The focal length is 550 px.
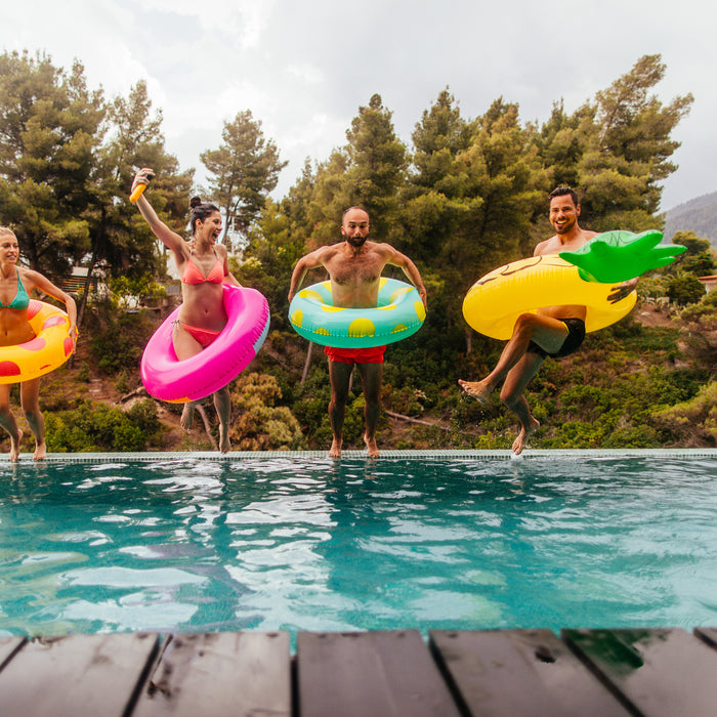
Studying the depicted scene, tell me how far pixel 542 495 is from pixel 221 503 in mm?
2426

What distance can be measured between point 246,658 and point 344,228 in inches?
185

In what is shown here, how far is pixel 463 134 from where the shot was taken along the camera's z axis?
18016 mm

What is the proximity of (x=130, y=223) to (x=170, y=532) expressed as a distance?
1638 cm

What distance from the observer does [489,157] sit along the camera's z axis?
53.4ft

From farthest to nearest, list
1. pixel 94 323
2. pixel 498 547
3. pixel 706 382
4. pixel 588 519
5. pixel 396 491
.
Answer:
pixel 94 323, pixel 706 382, pixel 396 491, pixel 588 519, pixel 498 547

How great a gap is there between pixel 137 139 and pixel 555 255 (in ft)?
59.9

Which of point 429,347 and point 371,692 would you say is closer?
point 371,692

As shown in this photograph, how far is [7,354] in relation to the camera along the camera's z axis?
17.3ft

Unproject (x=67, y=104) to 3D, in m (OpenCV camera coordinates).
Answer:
(-9.13, -7.94, 17.34)

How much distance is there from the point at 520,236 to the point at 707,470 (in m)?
12.1

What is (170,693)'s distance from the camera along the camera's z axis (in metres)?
1.14

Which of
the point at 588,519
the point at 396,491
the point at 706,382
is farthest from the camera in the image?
the point at 706,382

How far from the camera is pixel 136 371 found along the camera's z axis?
56.9 feet

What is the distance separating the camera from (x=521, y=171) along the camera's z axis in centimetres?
1602

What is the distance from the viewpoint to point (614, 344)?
18.1m

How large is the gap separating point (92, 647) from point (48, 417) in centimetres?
1412

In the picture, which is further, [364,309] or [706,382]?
[706,382]

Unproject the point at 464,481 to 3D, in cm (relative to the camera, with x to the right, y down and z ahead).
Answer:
(94, 109, 490)

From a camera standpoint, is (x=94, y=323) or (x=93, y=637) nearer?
(x=93, y=637)

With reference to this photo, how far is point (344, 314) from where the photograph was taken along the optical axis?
529cm

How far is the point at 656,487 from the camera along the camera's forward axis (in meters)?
4.61

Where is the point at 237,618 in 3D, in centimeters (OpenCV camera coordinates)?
(-45, 97, 206)
